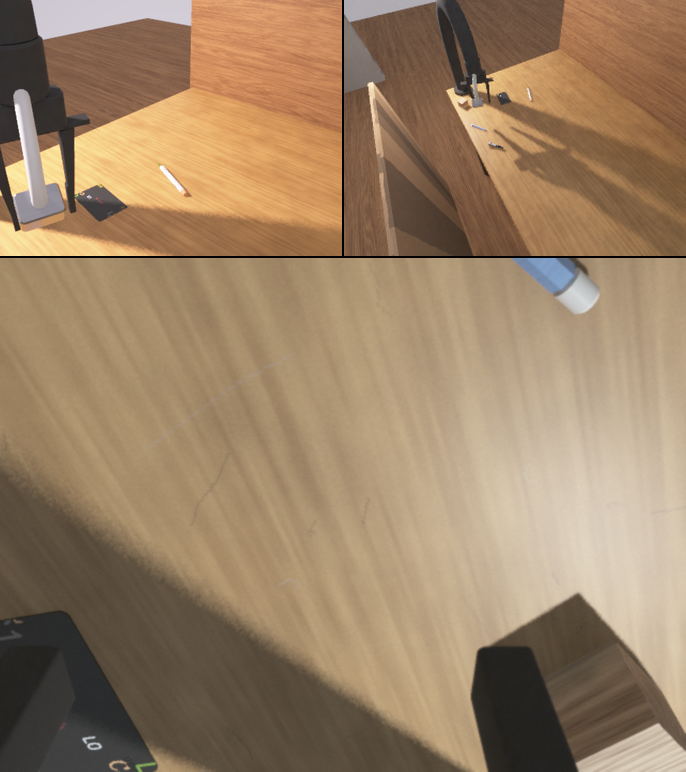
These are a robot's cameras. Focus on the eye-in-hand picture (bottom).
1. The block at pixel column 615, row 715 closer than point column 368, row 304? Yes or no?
no
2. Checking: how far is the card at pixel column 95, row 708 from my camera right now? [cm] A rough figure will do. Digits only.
23
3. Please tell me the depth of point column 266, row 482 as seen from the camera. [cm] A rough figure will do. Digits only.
18
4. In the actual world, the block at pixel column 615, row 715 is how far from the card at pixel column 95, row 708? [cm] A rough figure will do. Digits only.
18
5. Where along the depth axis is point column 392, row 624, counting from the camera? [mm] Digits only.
206
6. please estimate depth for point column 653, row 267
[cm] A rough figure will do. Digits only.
15
